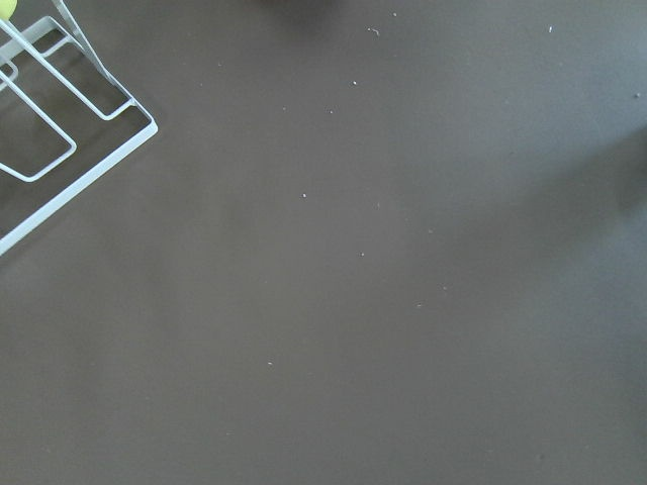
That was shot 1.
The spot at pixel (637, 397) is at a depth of 367 millimeters.
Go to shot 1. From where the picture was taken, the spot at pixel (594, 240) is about 394 millimeters away.
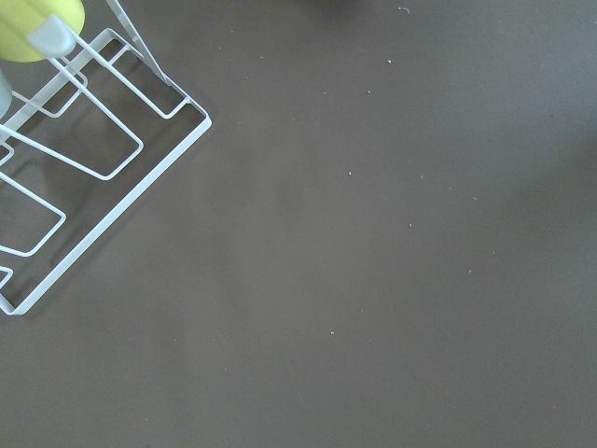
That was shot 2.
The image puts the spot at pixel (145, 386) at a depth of 336 millimeters.
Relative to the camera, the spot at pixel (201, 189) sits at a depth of 368 millimeters.
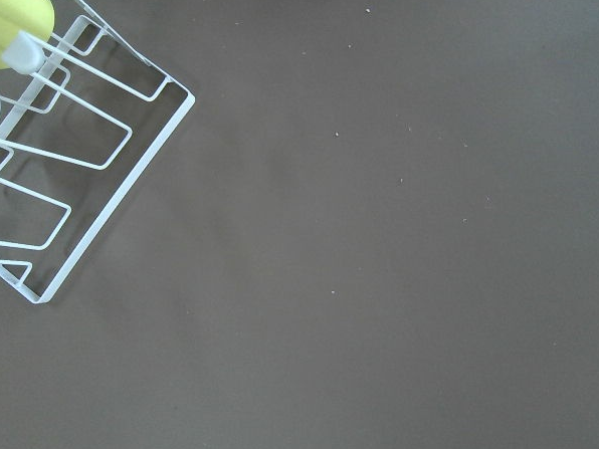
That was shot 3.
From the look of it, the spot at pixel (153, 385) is 393 millimeters from the camera.
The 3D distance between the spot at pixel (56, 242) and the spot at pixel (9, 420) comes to 160 millimeters.
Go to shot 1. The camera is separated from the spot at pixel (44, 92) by 373 millimeters.
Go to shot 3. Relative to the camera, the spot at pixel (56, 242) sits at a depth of 414 millimeters.
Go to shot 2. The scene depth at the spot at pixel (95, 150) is 376 millimeters.
